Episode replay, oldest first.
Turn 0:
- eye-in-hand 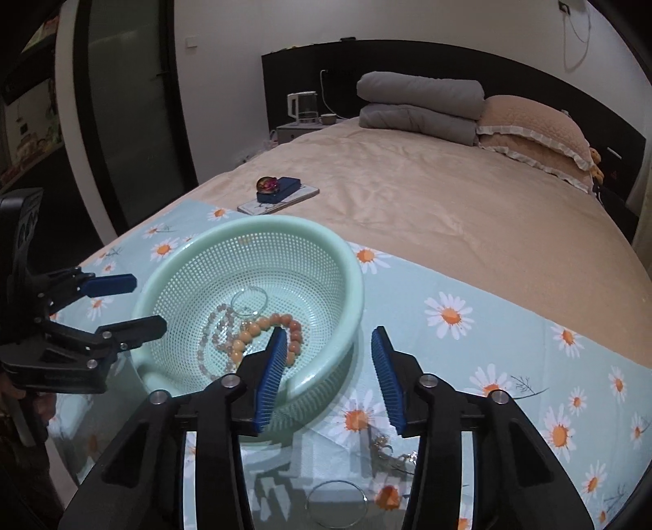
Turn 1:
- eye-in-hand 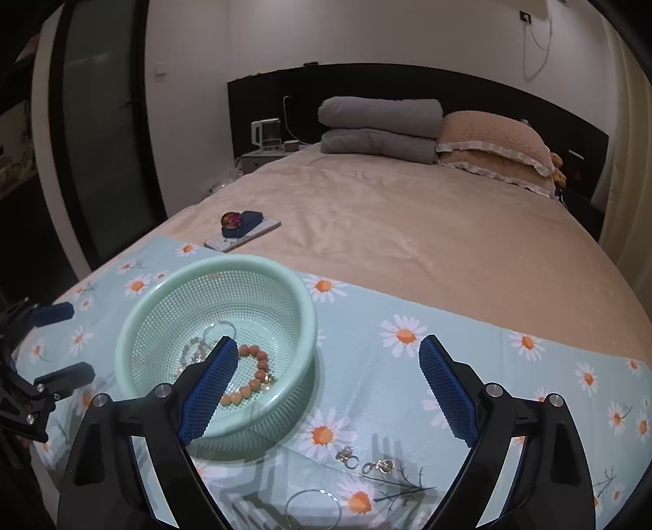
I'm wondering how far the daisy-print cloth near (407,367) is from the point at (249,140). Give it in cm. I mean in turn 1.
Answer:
213
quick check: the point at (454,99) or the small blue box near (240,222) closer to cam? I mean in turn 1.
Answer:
small blue box near (240,222)
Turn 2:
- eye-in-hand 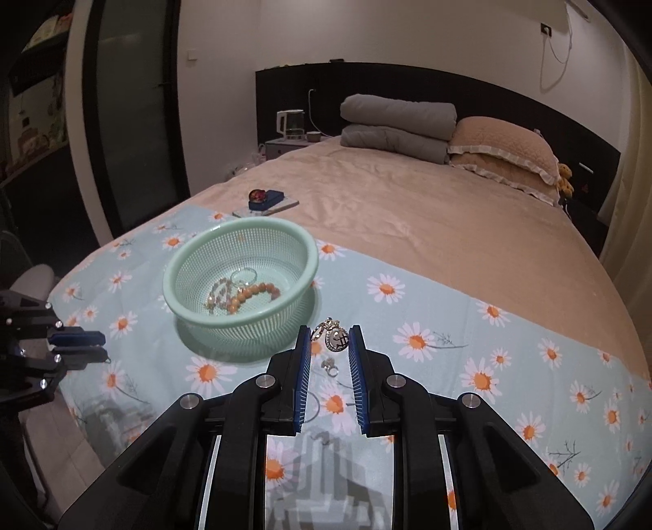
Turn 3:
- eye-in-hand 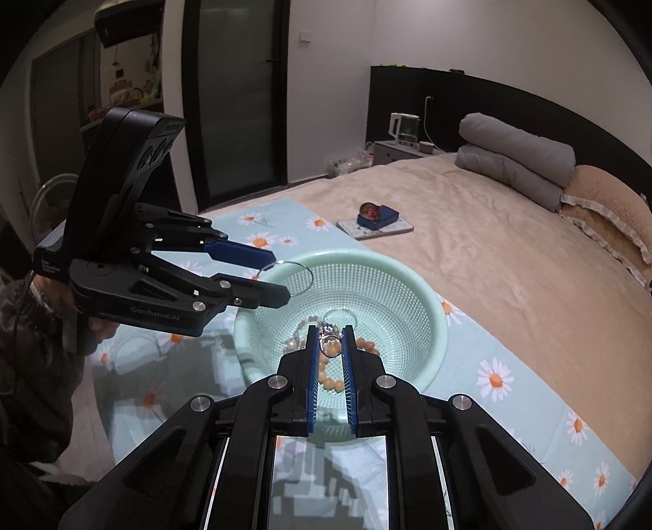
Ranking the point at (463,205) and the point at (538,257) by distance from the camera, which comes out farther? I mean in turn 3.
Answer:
point at (463,205)
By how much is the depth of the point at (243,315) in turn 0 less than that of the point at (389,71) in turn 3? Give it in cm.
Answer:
126
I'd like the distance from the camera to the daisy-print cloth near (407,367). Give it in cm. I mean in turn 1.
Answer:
25
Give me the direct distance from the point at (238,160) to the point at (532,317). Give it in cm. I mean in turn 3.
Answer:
173
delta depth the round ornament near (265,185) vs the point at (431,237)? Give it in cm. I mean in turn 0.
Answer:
10
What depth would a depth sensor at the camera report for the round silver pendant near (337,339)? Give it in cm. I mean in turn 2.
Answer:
12
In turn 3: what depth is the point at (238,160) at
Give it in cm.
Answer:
151
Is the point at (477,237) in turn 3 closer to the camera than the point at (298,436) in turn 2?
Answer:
No.
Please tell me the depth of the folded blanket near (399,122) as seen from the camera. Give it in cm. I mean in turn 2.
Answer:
112
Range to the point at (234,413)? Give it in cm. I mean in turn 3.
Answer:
7
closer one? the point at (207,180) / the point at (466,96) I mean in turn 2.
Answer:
point at (466,96)
